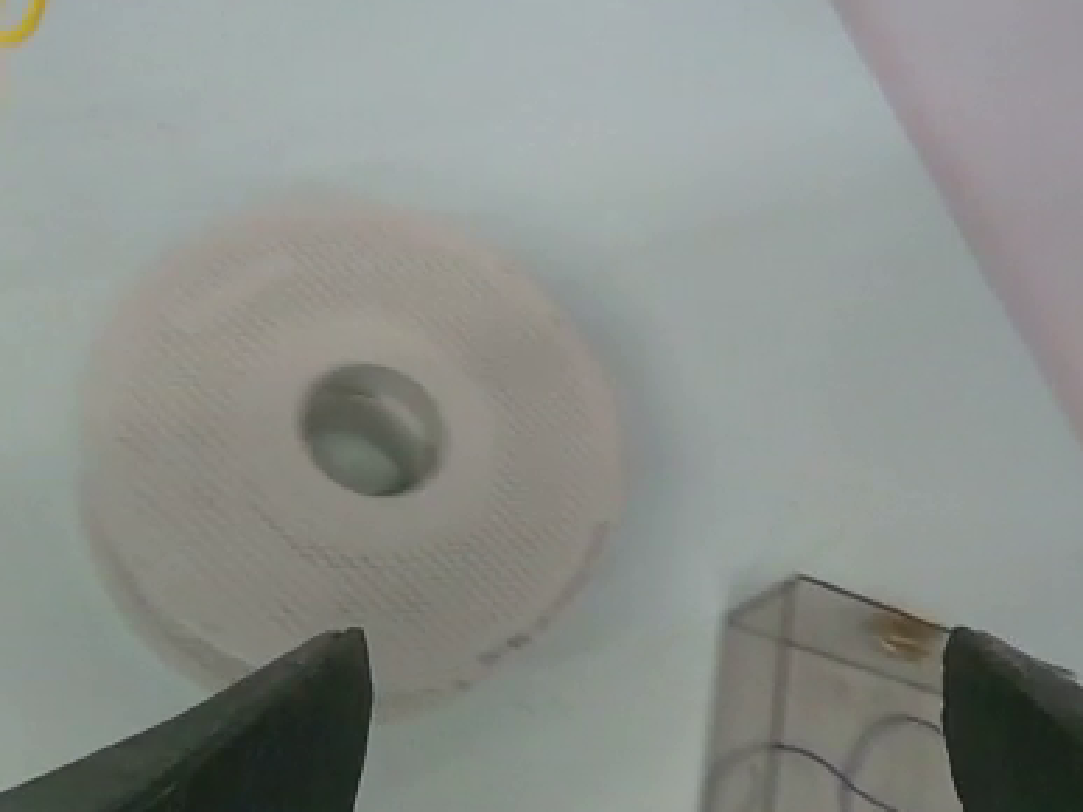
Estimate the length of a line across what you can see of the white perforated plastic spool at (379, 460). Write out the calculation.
Physical size ≈ 19.5 cm
Edge pixels: (86, 408), (620, 504)
Apparent size = √((620 - 86)² + (504 - 408)²) = 543 px
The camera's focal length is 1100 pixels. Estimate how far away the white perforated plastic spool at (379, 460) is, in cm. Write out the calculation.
Depth = focal length × physical size / apparent size = 1100 × 19.5 / 543 = 39.5 cm
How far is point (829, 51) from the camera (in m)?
0.71
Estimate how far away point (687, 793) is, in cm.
48.4
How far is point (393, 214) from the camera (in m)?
0.44
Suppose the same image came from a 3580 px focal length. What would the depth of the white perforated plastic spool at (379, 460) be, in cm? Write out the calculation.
Depth = focal length × physical size / apparent size = 3580 × 19.5 / 543 = 128.6 cm
